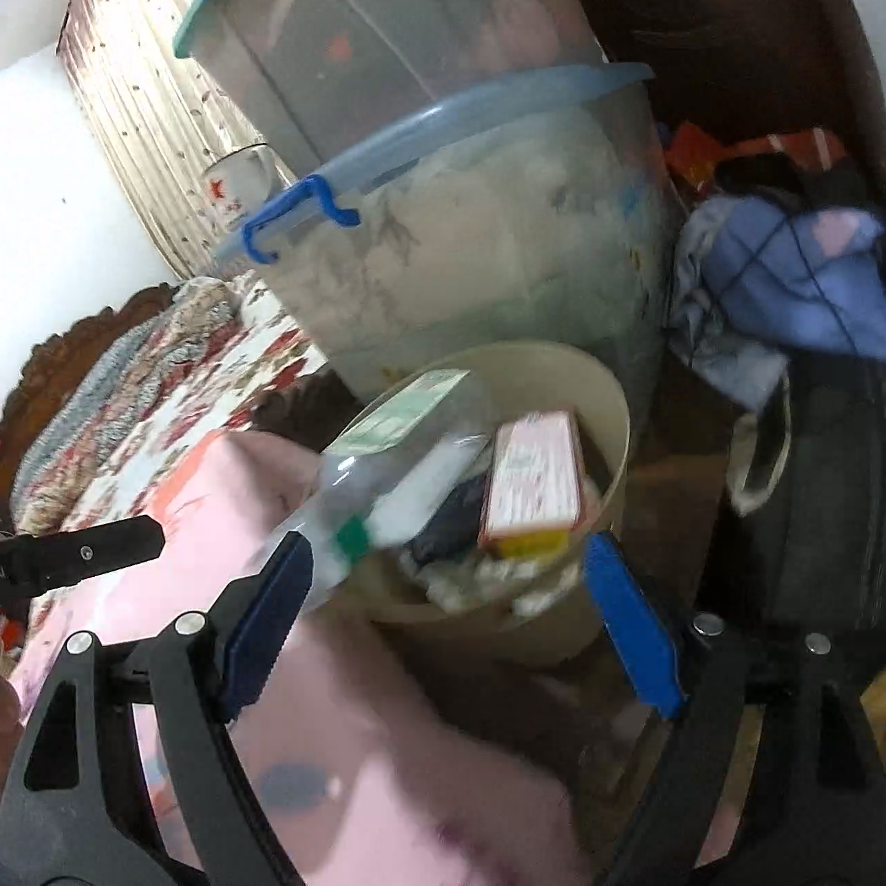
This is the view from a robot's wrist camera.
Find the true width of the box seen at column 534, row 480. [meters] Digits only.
0.058

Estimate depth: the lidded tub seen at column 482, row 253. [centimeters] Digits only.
29.8

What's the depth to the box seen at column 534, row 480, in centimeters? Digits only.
25.5

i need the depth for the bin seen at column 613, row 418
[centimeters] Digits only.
23.6

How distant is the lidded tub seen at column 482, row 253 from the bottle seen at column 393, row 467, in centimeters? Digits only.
17.5

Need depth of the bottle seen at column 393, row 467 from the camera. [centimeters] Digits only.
23.9

